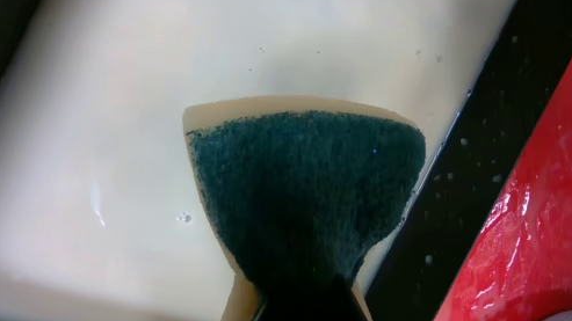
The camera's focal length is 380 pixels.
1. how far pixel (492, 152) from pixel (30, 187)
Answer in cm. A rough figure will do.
18
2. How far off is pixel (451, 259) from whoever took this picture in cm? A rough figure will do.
16
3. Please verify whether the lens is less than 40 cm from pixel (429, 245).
yes
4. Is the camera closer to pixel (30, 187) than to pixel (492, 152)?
yes
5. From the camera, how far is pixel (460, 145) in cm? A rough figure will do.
17
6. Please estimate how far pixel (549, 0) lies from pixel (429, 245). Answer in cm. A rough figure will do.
13
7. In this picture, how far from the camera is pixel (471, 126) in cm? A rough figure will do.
17
